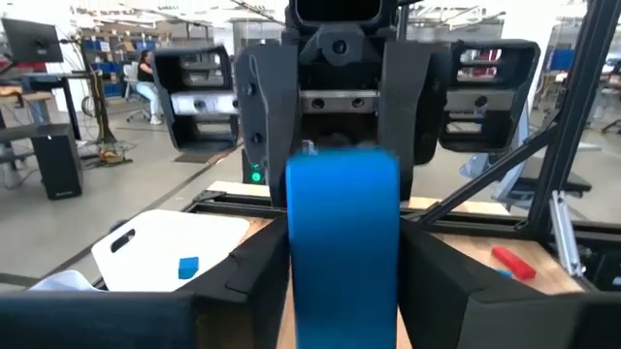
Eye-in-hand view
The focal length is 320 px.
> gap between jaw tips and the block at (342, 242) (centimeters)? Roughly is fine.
2 cm
